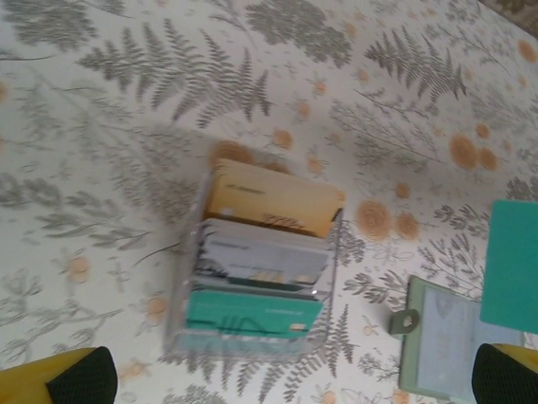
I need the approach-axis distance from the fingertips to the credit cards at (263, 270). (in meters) About 0.145m
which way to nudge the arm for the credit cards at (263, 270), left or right Left
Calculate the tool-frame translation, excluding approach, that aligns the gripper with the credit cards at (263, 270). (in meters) 0.018m to the left and 0.065m down
